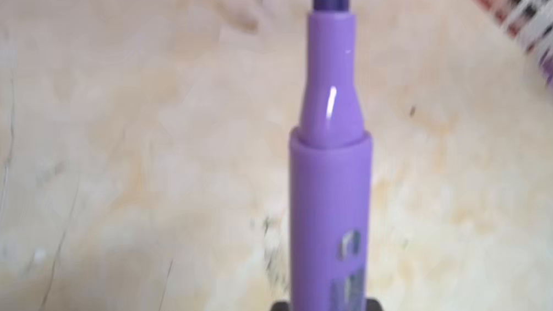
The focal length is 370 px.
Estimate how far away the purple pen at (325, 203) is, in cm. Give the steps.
Physical size ~ 1.3 cm
Opposite edges: (290, 203), (368, 204)
Size in pixels = sqrt((368 - 290)**2 + (204 - 203)**2) = 78 px
Distance from the camera = focal length * physical size / size in pixels = 370 * 1.3 / 78 = 6.2 cm
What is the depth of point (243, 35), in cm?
34.5
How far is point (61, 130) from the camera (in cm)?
23.3
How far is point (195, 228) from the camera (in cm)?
23.1
